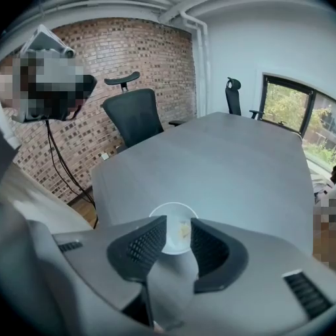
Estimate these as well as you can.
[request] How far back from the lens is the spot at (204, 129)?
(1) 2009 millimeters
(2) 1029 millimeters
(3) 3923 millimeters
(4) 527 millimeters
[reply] (4) 527 millimeters
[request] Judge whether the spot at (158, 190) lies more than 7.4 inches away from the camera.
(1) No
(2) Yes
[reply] (2) Yes
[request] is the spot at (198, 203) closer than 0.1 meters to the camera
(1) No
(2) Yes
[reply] (1) No
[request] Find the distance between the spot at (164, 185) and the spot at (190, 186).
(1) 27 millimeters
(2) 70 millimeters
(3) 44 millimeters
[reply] (2) 70 millimeters
